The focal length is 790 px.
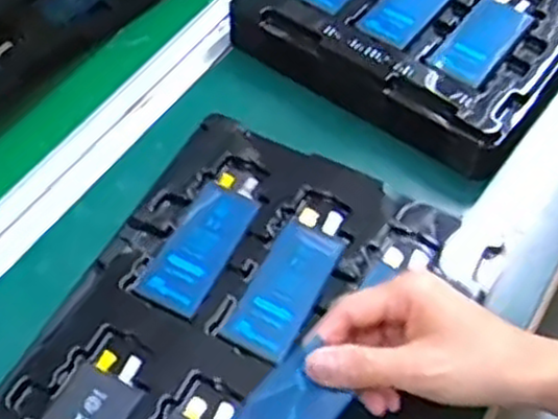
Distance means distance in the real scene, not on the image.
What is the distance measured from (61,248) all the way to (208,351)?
0.409ft

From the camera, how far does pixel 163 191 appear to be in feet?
1.77

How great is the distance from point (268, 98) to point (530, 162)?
0.41 meters

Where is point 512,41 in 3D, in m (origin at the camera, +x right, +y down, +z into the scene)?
(0.171, -0.124, 0.576)

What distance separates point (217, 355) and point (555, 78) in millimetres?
315

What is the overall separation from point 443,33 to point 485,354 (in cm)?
26.9

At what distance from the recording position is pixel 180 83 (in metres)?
0.60

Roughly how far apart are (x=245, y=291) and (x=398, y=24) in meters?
0.24

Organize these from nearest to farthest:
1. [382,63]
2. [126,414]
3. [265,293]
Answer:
[126,414]
[265,293]
[382,63]

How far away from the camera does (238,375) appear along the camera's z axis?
474 mm

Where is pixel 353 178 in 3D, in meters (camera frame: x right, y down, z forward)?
(0.051, -0.022, 0.552)

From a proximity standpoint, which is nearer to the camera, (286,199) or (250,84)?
(286,199)

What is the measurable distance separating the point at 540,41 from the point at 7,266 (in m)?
0.41

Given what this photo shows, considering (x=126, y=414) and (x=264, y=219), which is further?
(x=264, y=219)

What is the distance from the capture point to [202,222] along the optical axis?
1.746 ft

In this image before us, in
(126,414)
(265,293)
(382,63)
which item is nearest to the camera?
(126,414)

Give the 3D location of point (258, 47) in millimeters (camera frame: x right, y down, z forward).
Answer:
(-16, -126, 609)

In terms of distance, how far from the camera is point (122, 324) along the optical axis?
1.599ft

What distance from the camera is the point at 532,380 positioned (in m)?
0.41

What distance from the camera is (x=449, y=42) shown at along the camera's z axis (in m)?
0.58

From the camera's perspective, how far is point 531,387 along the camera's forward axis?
16.36 inches

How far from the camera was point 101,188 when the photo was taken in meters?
0.54

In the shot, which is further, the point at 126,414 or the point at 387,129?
the point at 387,129
